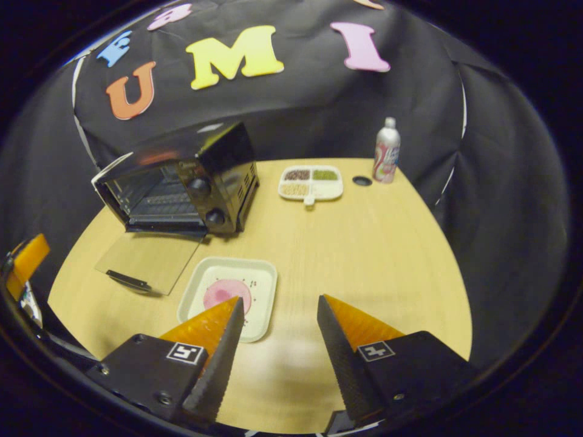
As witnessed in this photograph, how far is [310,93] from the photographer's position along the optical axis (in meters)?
0.53

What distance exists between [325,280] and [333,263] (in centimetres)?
3.9

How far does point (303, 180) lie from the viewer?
0.50m

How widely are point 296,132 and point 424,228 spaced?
55.2 cm

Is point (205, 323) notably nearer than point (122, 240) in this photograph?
Yes

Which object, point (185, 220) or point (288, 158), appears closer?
point (185, 220)

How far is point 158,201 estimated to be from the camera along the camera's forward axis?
0.44 m

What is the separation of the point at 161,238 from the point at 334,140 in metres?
0.66

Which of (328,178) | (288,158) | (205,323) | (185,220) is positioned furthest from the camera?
(288,158)

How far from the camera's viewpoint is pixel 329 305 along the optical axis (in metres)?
0.12

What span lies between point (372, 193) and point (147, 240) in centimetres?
58.2

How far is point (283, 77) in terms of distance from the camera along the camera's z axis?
501 millimetres

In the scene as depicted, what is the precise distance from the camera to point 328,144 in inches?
26.44

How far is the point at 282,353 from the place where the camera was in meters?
0.19

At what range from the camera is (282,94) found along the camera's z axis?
55.2 centimetres

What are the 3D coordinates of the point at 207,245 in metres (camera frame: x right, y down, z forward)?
(-0.170, 0.062, 0.367)

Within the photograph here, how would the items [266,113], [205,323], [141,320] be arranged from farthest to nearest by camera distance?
[266,113] > [141,320] > [205,323]

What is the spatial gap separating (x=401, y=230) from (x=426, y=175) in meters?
0.56

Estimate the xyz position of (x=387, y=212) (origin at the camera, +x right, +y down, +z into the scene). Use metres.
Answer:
(0.211, -0.017, 0.393)

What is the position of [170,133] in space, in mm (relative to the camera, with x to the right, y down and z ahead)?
(-506, -423, 644)

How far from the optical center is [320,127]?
626mm

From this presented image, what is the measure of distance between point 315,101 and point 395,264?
0.61 metres

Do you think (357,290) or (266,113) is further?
(266,113)
